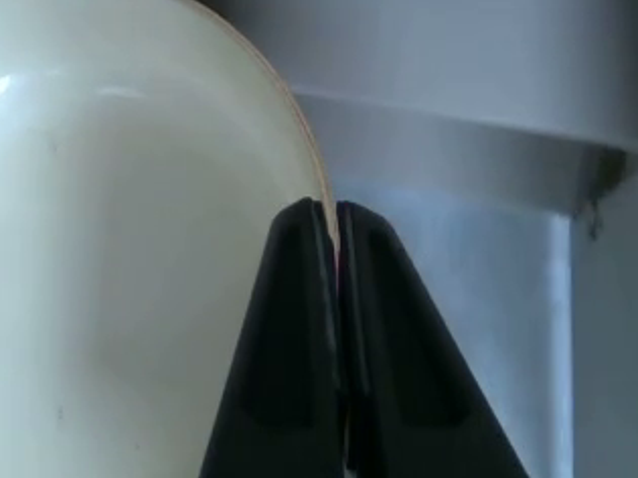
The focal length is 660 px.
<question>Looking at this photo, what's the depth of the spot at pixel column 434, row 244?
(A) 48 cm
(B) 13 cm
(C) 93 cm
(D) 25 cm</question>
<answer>C</answer>
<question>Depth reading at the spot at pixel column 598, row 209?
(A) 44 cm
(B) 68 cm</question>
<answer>B</answer>
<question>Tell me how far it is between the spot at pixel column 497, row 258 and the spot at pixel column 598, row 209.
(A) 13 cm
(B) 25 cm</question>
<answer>B</answer>
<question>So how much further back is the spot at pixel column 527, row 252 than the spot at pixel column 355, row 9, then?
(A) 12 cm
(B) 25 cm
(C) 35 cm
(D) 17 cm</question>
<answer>C</answer>
